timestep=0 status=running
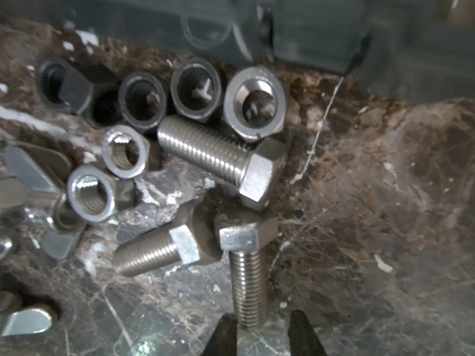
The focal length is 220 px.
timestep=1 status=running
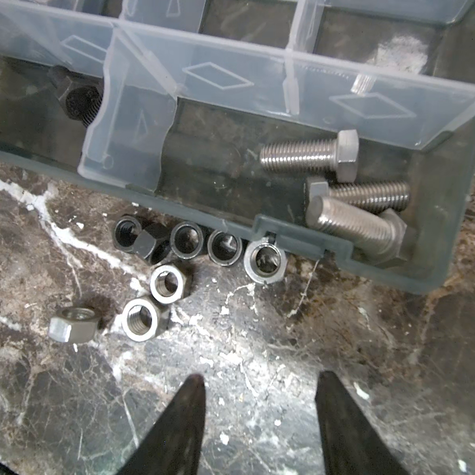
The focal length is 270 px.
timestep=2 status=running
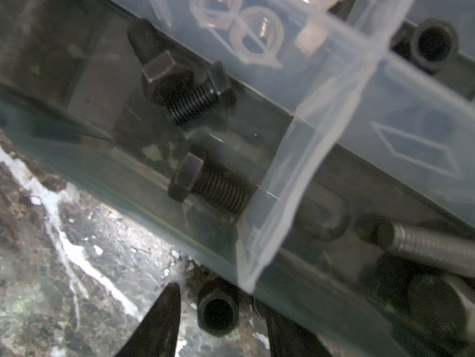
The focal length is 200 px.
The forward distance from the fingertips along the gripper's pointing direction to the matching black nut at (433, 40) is 45 millimeters.
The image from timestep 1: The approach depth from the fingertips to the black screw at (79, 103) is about 117 millimeters.
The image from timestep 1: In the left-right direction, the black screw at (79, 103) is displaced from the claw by 108 millimeters left.
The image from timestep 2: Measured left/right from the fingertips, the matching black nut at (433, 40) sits 97 millimeters right.
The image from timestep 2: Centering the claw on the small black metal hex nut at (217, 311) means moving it 1 millimeter left and 15 millimeters down.
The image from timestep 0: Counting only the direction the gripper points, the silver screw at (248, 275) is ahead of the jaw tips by 8 millimeters.
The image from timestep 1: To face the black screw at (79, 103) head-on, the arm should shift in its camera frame up.
